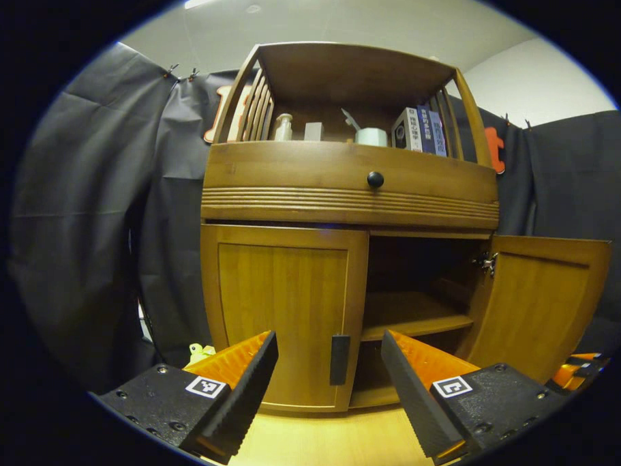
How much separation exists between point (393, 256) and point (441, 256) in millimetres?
154

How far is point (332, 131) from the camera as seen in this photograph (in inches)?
27.17

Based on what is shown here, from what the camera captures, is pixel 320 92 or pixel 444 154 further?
pixel 320 92

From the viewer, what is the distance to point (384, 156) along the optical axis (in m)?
0.305

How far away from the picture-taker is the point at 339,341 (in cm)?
32.5

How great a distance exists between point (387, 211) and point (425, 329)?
264 mm

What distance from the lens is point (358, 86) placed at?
56.8cm

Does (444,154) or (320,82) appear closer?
(444,154)

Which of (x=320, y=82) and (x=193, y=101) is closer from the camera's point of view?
(x=320, y=82)

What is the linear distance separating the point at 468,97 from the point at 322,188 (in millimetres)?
491

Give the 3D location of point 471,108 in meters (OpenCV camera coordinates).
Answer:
(0.378, -0.349, 0.334)

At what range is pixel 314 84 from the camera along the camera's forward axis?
586 mm

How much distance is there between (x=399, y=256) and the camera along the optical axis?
0.628 m

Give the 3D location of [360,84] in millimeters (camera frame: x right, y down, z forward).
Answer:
(150, -564, 558)

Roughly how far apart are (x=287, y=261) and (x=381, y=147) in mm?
249

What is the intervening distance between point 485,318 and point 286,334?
15.00 inches

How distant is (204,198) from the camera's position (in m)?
0.320

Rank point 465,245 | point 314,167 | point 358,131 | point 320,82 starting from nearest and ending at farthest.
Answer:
point 314,167, point 465,245, point 358,131, point 320,82

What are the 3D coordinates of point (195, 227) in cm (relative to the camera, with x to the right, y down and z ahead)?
(-38.8, -2.0, 66.1)

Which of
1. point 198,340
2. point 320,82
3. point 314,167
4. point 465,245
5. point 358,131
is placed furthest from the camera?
point 198,340

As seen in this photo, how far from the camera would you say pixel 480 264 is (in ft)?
1.098

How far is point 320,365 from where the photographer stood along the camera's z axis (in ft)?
1.143

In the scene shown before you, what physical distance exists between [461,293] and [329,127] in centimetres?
71.5
